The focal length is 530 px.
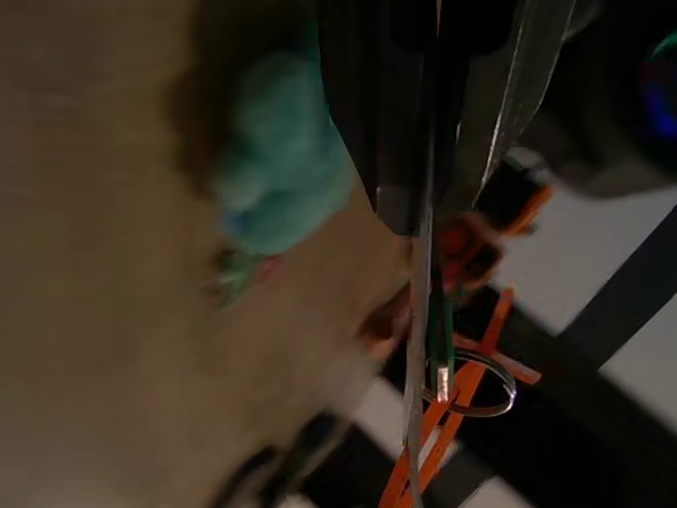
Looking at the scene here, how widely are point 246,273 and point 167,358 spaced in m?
0.067

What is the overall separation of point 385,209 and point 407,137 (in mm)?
17

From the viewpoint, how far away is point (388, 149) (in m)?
0.078

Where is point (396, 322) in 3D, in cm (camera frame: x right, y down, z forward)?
(7.2, 8.6, 65.8)

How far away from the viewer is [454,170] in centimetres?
8.2

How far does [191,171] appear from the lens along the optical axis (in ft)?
0.689

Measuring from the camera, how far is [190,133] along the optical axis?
19.7 centimetres

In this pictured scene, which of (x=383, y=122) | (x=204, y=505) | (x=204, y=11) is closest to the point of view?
(x=383, y=122)

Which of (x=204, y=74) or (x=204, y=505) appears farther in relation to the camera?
(x=204, y=505)

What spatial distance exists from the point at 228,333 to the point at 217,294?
5.7cm

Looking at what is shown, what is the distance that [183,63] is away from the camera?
0.580 feet

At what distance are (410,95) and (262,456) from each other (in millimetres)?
692

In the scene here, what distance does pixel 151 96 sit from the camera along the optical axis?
0.580ft

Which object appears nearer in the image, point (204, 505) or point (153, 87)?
point (153, 87)

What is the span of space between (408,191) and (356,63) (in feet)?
0.072

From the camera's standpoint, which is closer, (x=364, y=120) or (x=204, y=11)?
(x=364, y=120)

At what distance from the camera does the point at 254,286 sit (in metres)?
0.331

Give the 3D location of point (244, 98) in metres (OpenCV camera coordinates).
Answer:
(-0.030, -0.049, 0.173)

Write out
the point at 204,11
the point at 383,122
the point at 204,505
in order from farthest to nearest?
the point at 204,505
the point at 204,11
the point at 383,122

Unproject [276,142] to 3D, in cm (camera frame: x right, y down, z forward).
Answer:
(-2.0, -3.6, 17.7)

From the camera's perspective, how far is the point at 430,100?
0.073 meters

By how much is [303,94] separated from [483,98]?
0.118m

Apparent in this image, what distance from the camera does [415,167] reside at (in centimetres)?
8.0
